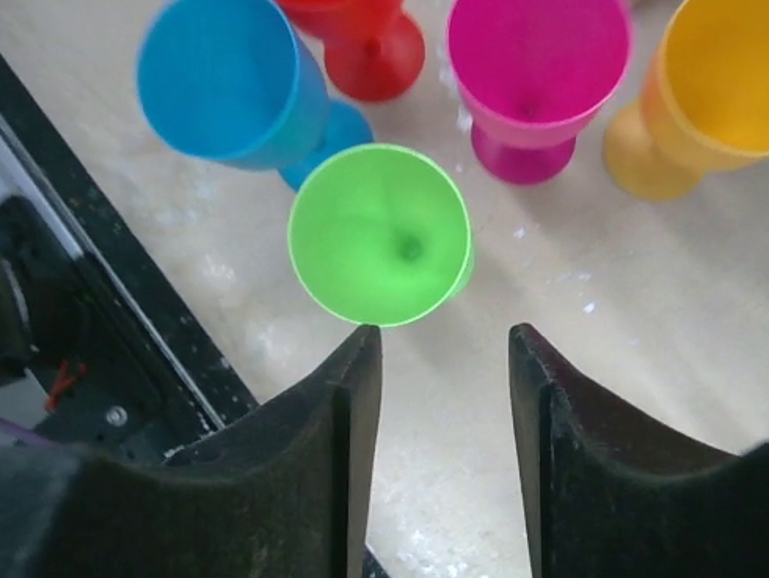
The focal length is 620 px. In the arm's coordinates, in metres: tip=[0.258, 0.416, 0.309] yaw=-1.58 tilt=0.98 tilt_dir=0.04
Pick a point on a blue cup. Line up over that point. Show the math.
Blue cup: pixel (229, 84)
Going straight down, the gripper lands at: (480, 327)
Error right in the image ≈ -0.134 m
Error up in the image ≈ 0.136 m
Image right, in the arm's axes = (cos(yaw), sin(yaw)) = (cos(-1.58), sin(-1.58)) = (-0.009, -1.000)
Image up, in the arm's axes = (-sin(yaw), cos(yaw)) = (1.000, -0.009)
Move = error right · image right + error up · image up = -0.134 · (-0.009, -1.000) + 0.136 · (1.000, -0.009) = (0.137, 0.133) m
New position = tip + move = (0.258, 0.416) + (0.137, 0.133) = (0.395, 0.549) m
Length of the move = √(0.137² + 0.133²) = 0.191 m
Lined up to begin with (within 0.02 m)? 0.191 ≥ 0.02, so no
